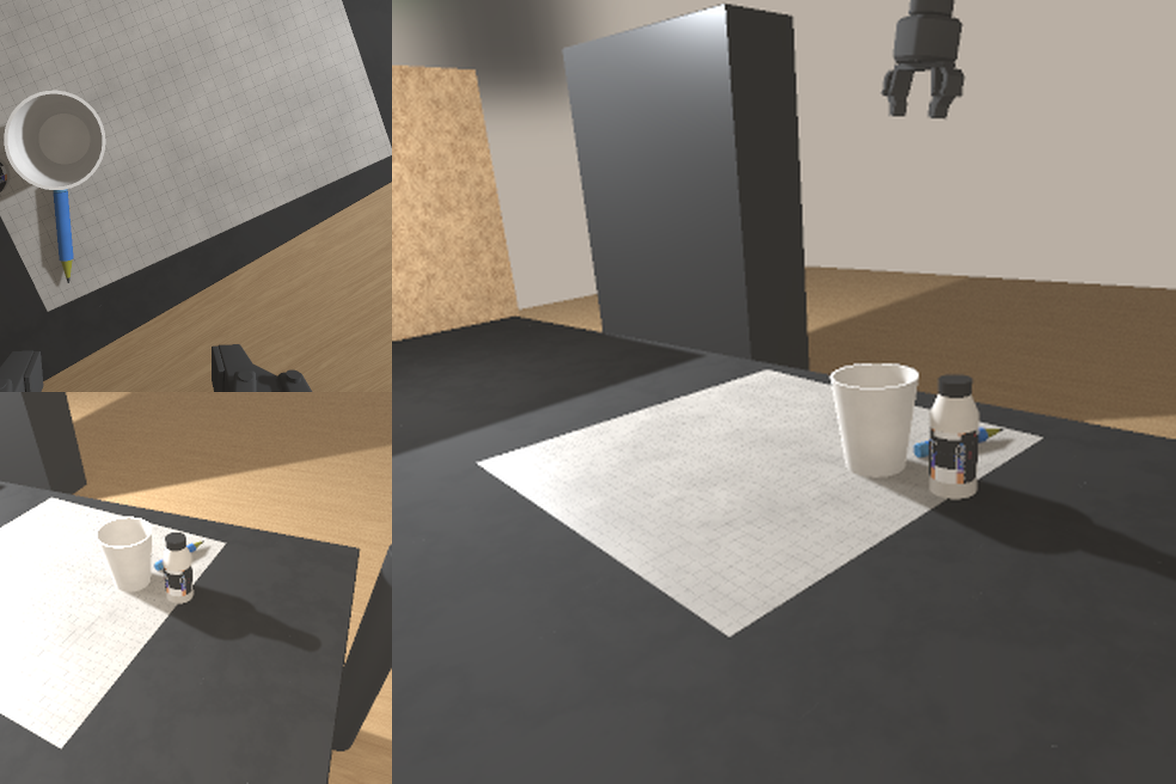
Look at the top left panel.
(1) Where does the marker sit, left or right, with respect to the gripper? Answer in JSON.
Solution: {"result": "left"}
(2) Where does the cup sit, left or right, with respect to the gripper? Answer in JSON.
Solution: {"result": "left"}
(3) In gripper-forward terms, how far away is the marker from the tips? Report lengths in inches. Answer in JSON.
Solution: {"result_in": 12.3}
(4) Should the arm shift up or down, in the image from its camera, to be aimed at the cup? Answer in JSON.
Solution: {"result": "up"}
